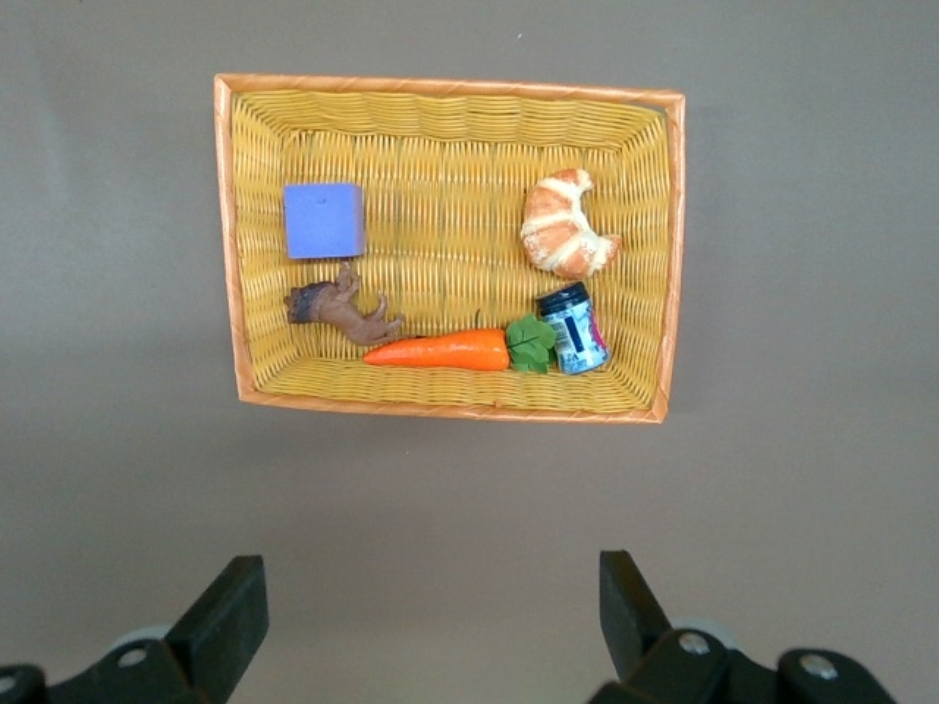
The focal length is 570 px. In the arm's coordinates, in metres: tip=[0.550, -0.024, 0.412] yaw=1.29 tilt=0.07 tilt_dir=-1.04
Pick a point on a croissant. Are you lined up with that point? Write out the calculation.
Croissant: at (562, 245)
Going straight down, the gripper lands at: (477, 350)
Error right in the picture ≈ 0.078 m
Error up in the picture ≈ 0.095 m
Picture right, in the arm's axes = (cos(yaw), sin(yaw)) = (cos(1.29), sin(1.29)) = (0.277, 0.961)
Picture up, in the arm's axes = (-sin(yaw), cos(yaw)) = (-0.961, 0.277)
Move = error right × picture right + error up × picture up = 0.078 × (0.277, 0.961) + 0.095 × (-0.961, 0.277) = (-0.070, 0.101) m
Target = tip + move = (0.550, -0.024) + (-0.070, 0.101) = (0.480, 0.077) m
Distance to move = √((-0.070)² + 0.101²) = 0.123 m
Lined up (within 0.02 m)? 0.123 ≥ 0.02, so no
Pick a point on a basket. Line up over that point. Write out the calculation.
Basket: at (445, 154)
Going straight down, the gripper lands at: (477, 350)
Error right in the picture ≈ -0.029 m
Error up in the picture ≈ 0.182 m
Picture right, in the arm's axes = (cos(yaw), sin(yaw)) = (cos(1.29), sin(1.29)) = (0.277, 0.961)
Picture up, in the arm's axes = (-sin(yaw), cos(yaw)) = (-0.961, 0.277)
Move = error right × picture right + error up × picture up = -0.029 × (0.277, 0.961) + 0.182 × (-0.961, 0.277) = (-0.183, 0.023) m
Target = tip + move = (0.550, -0.024) + (-0.183, 0.023) = (0.367, -0.001) m
Distance to move = √((-0.183)² + 0.023²) = 0.184 m
Already lined up (within 0.02 m)? 0.184 ≥ 0.02, so no
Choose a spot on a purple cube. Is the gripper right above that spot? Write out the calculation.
Purple cube: at (324, 219)
Going straight down, the gripper lands at: (477, 350)
Error right in the picture ≈ -0.129 m
Error up in the picture ≈ 0.121 m
Picture right, in the arm's axes = (cos(yaw), sin(yaw)) = (cos(1.29), sin(1.29)) = (0.277, 0.961)
Picture up, in the arm's axes = (-sin(yaw), cos(yaw)) = (-0.961, 0.277)
Move = error right × picture right + error up × picture up = -0.129 × (0.277, 0.961) + 0.121 × (-0.961, 0.277) = (-0.152, -0.090) m
Target = tip + move = (0.550, -0.024) + (-0.152, -0.090) = (0.398, -0.114) m
Distance to move = √((-0.152)² + (-0.090)²) = 0.177 m
Lined up (within 0.02 m)? 0.177 ≥ 0.02, so no
